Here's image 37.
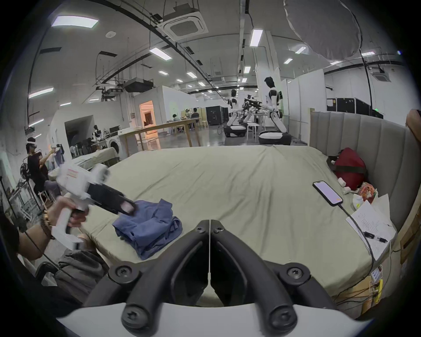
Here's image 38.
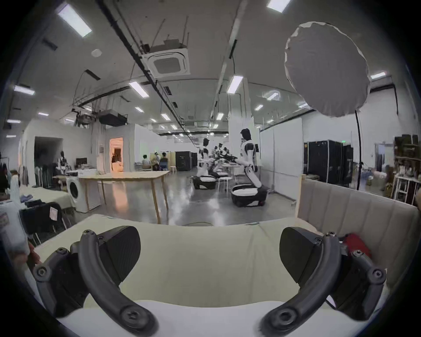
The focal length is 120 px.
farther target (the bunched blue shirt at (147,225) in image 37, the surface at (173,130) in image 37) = The surface at (173,130) in image 37
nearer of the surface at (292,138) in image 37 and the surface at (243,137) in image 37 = The surface at (292,138) in image 37
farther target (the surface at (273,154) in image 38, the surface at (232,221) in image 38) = The surface at (273,154) in image 38
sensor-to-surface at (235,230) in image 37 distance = 31cm
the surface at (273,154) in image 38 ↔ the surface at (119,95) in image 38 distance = 892cm
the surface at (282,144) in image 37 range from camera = 222cm
